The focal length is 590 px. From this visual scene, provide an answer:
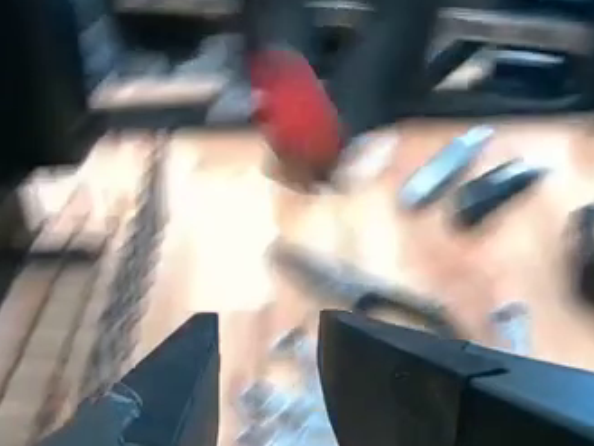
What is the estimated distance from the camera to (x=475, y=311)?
17.34 inches

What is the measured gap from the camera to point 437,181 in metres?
0.577

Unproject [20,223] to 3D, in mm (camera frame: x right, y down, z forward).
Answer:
(-220, 0, 442)

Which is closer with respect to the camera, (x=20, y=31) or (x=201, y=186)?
(x=20, y=31)

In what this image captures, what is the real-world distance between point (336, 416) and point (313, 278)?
1.193 feet

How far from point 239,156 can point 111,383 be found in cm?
34.0

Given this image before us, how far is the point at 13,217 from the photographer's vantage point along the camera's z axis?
1.416ft

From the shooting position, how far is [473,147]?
62.9cm

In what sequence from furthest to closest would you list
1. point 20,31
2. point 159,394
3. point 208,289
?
1. point 208,289
2. point 20,31
3. point 159,394

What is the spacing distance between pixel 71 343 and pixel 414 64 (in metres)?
0.323

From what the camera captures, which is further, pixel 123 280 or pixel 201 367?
pixel 123 280

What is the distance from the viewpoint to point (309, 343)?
0.414m

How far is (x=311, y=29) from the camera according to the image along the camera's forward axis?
198 millimetres

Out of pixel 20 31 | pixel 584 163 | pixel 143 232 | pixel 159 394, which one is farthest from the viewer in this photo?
pixel 584 163

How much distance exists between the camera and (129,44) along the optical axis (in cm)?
24.5

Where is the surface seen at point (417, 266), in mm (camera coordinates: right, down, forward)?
(96, 35, 485)

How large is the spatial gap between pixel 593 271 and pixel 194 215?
33.4 centimetres

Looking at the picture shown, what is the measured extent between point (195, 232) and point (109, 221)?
91mm

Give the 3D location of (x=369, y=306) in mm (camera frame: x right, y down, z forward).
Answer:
(52, 62, 442)

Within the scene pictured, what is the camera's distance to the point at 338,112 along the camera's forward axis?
0.181 m

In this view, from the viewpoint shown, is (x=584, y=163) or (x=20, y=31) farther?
(x=584, y=163)

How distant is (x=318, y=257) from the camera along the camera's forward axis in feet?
1.643

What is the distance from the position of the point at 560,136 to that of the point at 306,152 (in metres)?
0.580
